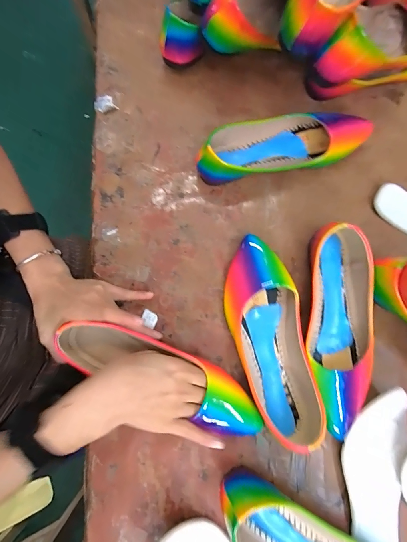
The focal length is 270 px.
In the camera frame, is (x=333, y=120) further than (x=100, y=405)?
Yes

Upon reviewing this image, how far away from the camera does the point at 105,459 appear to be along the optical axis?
0.33m

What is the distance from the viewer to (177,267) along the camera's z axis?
37.7 cm

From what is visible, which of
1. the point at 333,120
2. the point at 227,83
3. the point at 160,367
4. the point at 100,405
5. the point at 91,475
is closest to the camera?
the point at 100,405

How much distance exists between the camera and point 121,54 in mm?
458

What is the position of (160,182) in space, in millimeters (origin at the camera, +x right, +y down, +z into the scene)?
(-63, -132, 403)

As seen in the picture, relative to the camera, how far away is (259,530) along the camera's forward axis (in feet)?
1.00

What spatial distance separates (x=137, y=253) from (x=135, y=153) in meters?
0.16

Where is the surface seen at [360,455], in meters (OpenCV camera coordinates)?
(0.181, 0.214, 0.315)

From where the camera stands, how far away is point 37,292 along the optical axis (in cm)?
33.2

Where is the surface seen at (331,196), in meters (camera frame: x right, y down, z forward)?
(0.190, -0.111, 0.404)

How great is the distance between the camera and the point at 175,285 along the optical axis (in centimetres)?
37.1

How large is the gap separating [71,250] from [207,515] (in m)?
0.42

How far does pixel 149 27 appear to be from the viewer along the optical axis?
477mm

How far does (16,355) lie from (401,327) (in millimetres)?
505

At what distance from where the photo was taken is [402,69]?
380 millimetres

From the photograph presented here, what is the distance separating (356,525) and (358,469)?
5.9 cm

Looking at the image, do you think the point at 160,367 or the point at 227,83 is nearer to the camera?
the point at 160,367

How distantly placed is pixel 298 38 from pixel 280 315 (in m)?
0.31

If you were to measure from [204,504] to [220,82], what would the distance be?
583 mm

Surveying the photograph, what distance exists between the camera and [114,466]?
0.33m

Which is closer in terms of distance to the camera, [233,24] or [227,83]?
[233,24]

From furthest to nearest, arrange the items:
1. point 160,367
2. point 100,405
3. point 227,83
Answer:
1. point 227,83
2. point 160,367
3. point 100,405
